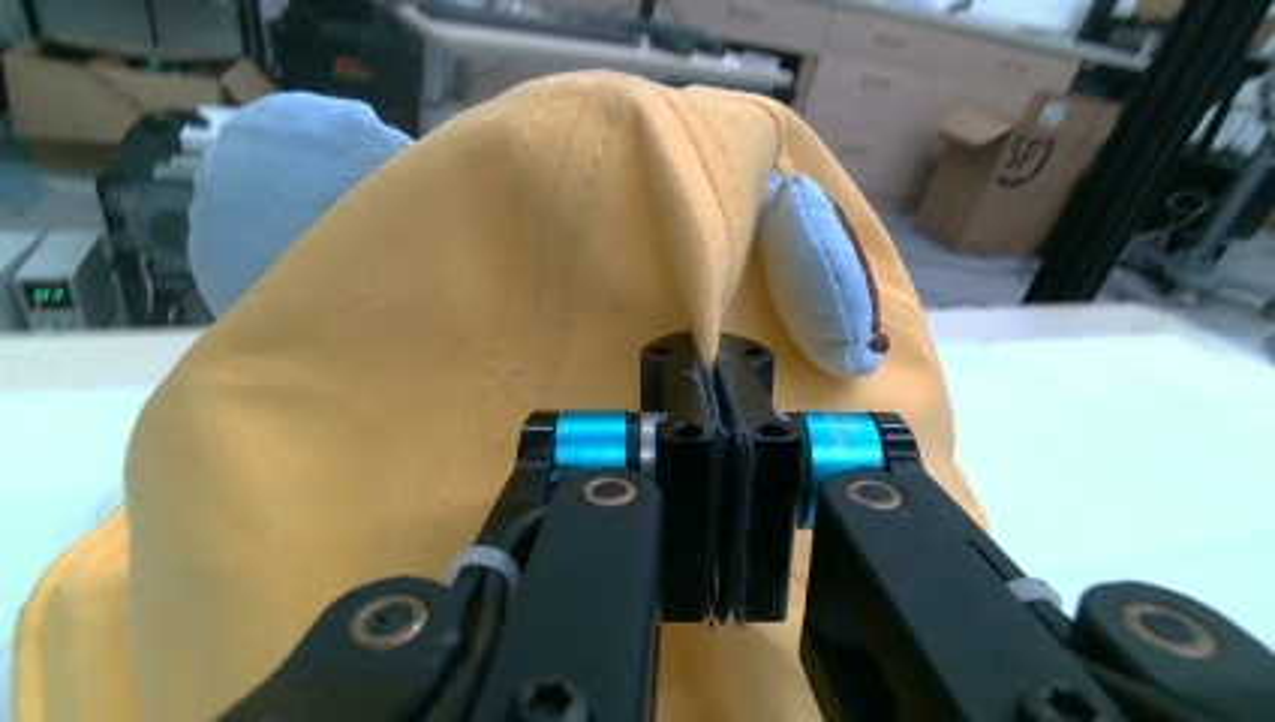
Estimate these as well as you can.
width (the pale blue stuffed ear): 19 millimetres
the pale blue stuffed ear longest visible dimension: 49 millimetres
